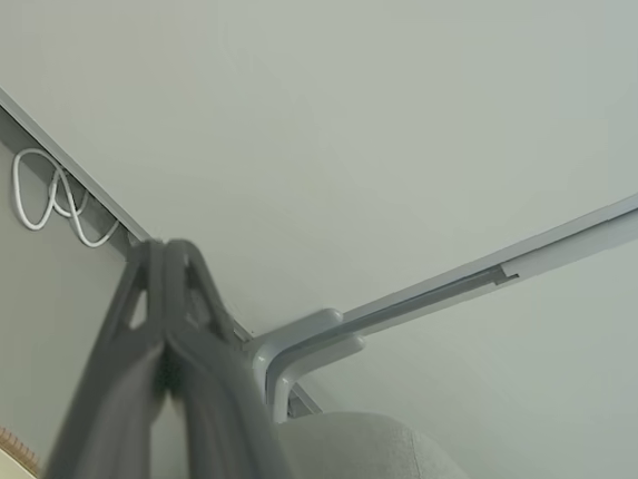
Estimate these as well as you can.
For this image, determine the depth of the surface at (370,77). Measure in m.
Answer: 0.711
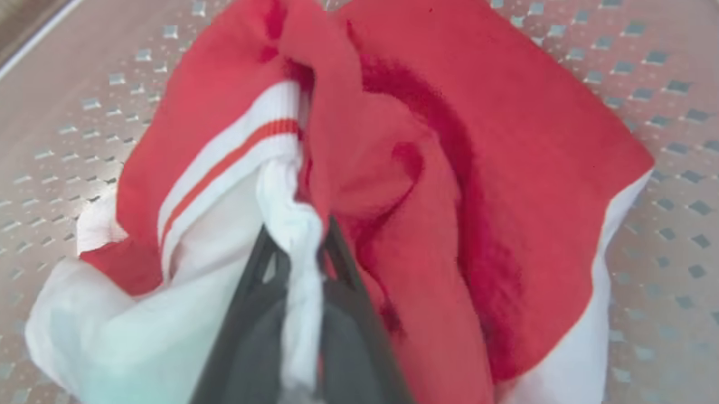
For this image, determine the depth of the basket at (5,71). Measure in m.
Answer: 0.114
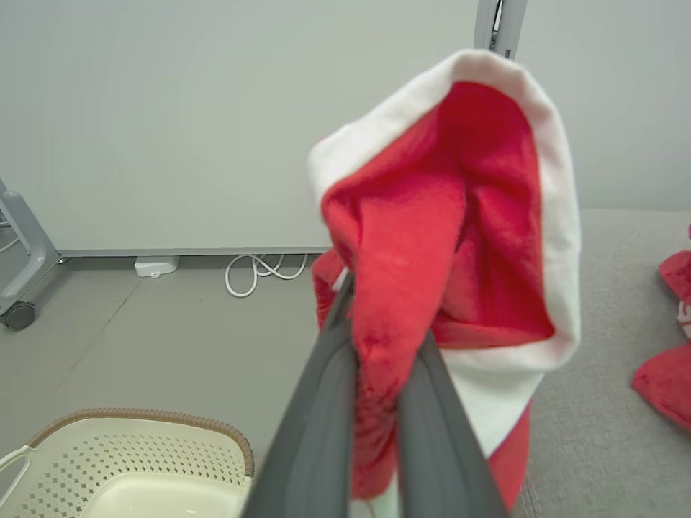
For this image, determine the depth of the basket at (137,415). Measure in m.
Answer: 0.479
